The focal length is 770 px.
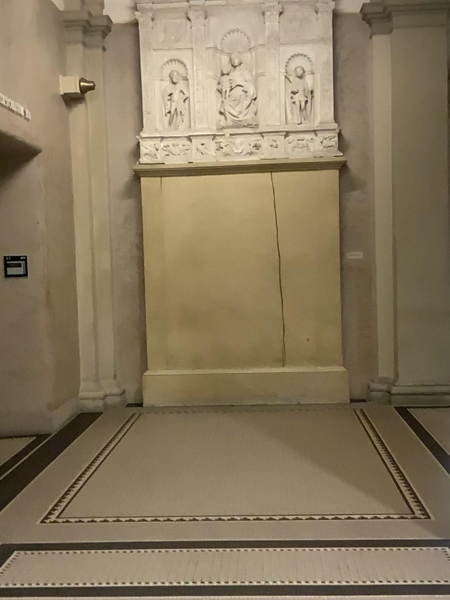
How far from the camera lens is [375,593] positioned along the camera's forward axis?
367 centimetres

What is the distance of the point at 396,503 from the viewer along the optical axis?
4.82 m

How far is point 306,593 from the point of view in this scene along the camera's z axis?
12.2 feet

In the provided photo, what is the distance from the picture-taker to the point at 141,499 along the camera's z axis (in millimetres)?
5015

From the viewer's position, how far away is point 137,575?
397 cm
